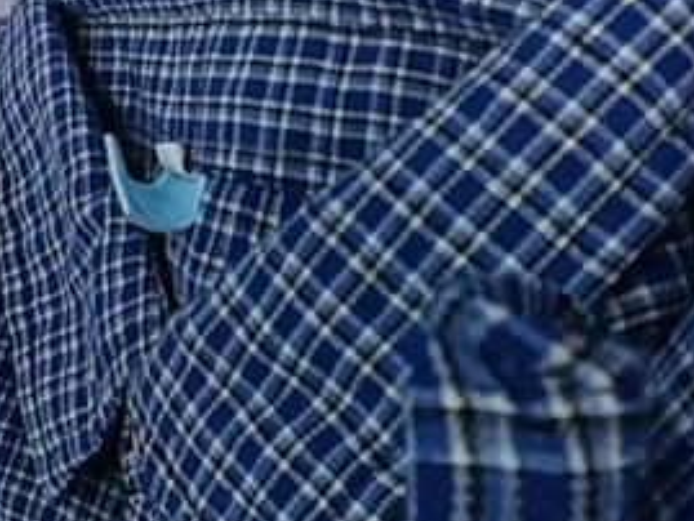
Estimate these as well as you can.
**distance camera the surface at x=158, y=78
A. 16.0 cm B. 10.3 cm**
A

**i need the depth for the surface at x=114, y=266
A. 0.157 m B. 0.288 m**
A

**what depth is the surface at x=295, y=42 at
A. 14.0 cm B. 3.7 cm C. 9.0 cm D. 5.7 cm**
A

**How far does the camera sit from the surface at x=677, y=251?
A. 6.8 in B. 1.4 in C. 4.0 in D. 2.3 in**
C

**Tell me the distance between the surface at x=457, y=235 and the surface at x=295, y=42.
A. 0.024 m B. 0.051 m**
B

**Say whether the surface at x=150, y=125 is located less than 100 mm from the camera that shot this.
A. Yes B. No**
B

